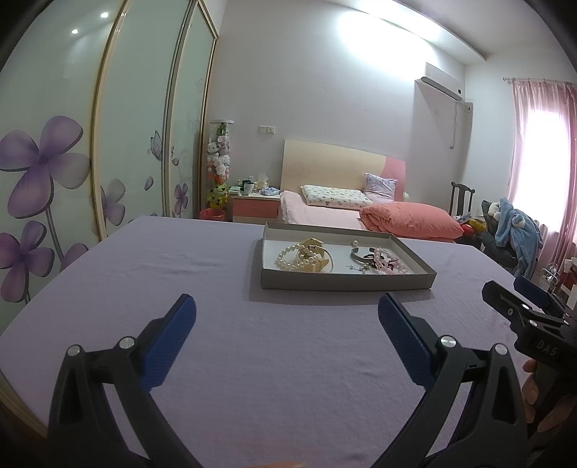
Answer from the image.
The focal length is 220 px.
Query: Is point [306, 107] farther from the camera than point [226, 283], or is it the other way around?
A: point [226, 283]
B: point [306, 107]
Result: B
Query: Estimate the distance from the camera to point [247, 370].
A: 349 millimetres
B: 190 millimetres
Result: B
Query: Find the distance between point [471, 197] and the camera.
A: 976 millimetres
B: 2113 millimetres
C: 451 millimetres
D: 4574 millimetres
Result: B
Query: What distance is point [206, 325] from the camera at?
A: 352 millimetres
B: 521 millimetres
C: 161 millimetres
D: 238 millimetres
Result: D
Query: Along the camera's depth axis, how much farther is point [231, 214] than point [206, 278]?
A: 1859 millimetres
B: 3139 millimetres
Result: A
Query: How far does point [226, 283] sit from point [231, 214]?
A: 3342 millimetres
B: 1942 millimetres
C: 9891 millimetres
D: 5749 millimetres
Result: B
